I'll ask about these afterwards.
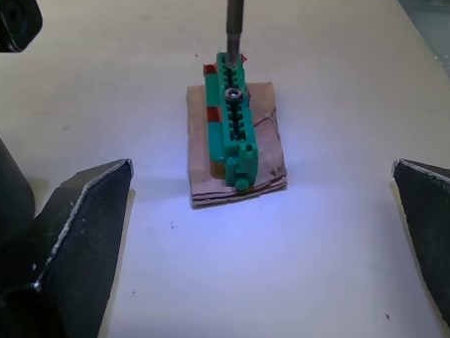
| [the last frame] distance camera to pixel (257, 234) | 103 mm |
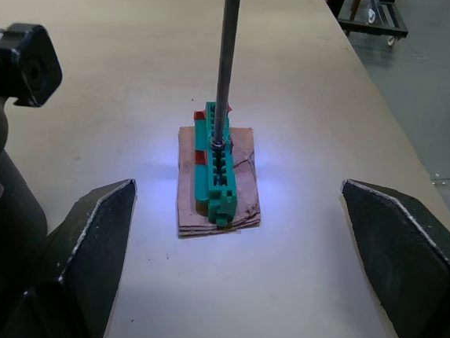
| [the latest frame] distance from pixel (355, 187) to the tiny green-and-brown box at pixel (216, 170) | 44 mm |
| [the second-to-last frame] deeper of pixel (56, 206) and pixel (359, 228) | pixel (359, 228) |
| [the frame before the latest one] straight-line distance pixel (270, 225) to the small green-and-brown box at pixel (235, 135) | 26 mm |
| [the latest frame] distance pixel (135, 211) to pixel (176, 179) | 19 mm |
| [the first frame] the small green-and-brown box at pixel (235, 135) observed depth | 108 mm |
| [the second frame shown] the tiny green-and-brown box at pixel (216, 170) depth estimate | 104 mm |
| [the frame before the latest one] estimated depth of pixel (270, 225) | 104 mm |
